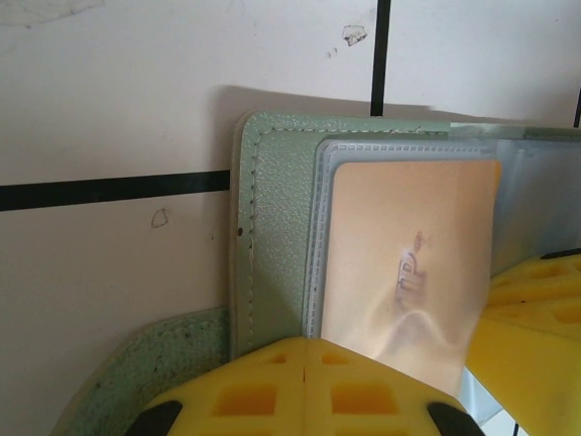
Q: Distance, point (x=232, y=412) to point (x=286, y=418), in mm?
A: 15mm
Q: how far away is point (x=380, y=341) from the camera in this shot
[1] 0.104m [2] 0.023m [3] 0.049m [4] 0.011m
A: 1
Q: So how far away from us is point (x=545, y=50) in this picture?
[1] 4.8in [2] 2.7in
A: 1
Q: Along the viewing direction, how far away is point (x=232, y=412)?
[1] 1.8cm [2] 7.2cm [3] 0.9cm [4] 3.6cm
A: 2
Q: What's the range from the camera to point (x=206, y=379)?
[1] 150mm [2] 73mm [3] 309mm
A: 2
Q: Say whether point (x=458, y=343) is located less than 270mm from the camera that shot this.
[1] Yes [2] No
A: 1
